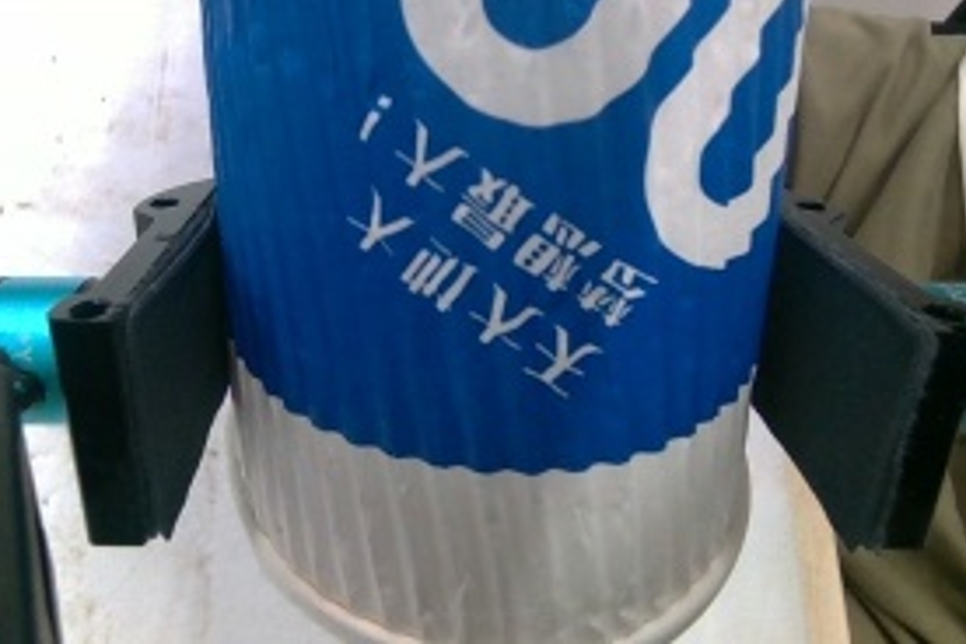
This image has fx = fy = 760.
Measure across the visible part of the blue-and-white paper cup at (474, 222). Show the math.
True size ~ 5.4 cm
Opposite edges: (222, 222), (771, 222)
Size in pixels = 771 - 222 = 549 px
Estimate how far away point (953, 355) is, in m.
0.064
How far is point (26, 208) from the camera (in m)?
0.207
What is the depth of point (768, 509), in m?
0.182
